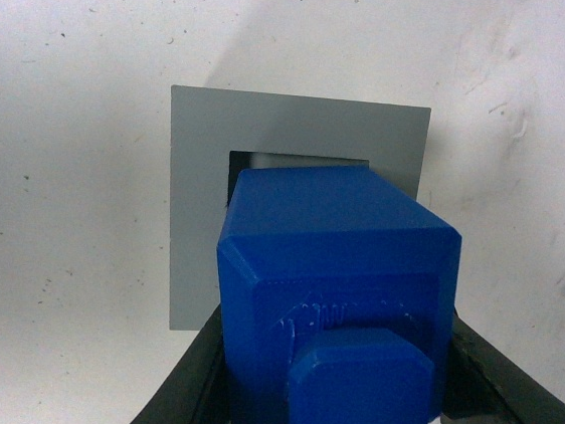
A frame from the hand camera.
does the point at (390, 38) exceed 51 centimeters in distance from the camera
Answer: no
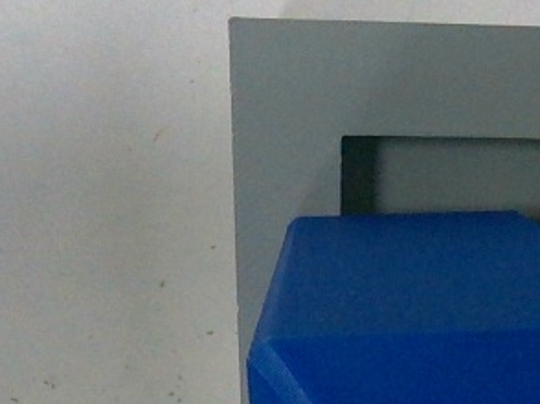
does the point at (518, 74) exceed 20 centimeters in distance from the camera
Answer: no
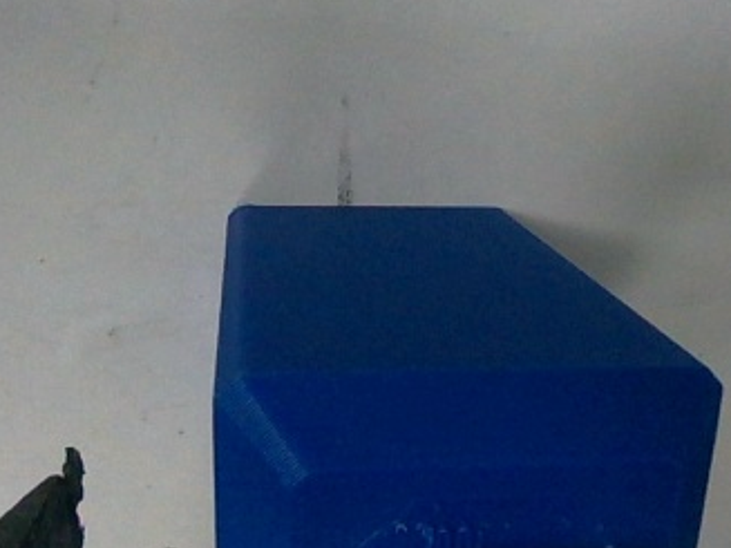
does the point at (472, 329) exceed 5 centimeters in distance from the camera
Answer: yes
